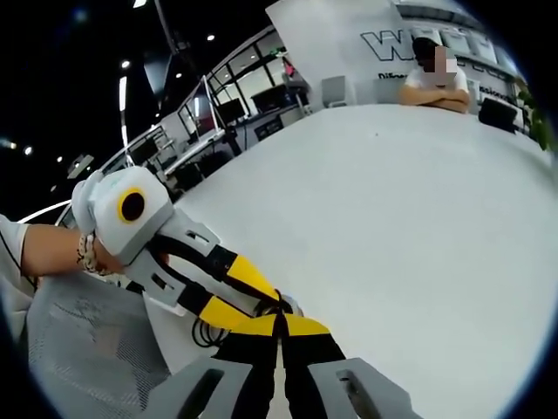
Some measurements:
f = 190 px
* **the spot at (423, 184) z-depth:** 21 cm
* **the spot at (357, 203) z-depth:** 23 cm
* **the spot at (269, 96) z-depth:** 242 cm
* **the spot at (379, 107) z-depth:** 67 cm
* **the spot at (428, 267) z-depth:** 13 cm
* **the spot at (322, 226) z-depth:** 22 cm
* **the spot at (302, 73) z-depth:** 177 cm
